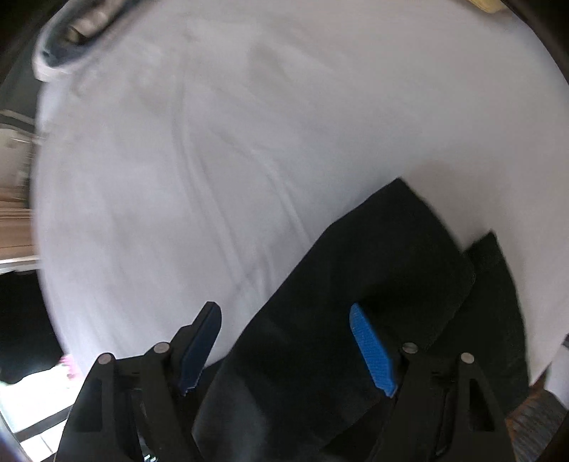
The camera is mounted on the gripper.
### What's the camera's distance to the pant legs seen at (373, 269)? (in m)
Close to 0.115 m.

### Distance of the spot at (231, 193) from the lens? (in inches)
Close to 5.9 in.

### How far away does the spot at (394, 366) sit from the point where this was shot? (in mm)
Close to 62 mm.

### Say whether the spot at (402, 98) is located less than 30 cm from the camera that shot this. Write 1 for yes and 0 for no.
1

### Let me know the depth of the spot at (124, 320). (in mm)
The camera is 195 mm from the spot at (124, 320).

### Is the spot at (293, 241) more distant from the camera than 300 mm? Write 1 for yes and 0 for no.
0

